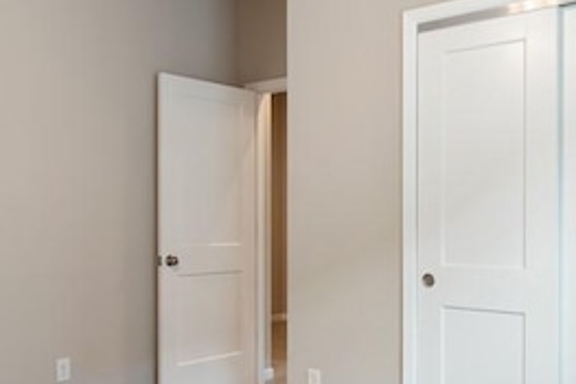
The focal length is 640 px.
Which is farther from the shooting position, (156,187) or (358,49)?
(156,187)

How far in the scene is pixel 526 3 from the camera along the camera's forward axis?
257 centimetres

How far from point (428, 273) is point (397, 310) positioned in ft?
0.75

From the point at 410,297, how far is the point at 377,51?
1.14 m

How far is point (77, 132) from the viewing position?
3.66 metres

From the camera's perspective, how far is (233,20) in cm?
466

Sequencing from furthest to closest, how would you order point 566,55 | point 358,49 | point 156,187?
point 156,187 → point 358,49 → point 566,55

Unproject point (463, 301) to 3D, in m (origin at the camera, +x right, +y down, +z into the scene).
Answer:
(0.75, 0.47, 2.70)

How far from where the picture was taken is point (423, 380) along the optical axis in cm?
280

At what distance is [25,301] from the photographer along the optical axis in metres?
3.36

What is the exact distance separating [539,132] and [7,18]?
104 inches

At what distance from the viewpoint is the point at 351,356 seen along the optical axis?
303 cm

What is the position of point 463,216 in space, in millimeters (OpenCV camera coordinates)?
(749, 107, 2712)

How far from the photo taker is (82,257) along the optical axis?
3631 millimetres

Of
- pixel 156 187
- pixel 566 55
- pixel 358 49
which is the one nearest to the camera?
pixel 566 55

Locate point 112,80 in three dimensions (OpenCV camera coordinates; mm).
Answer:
(-1013, -639, 3859)

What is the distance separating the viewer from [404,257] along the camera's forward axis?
286 centimetres

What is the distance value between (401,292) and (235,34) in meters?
2.54

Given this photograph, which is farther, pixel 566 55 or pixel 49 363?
pixel 49 363

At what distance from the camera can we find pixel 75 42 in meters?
3.69

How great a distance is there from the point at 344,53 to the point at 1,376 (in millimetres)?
2345

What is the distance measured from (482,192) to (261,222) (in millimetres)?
2091

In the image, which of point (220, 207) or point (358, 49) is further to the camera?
point (220, 207)
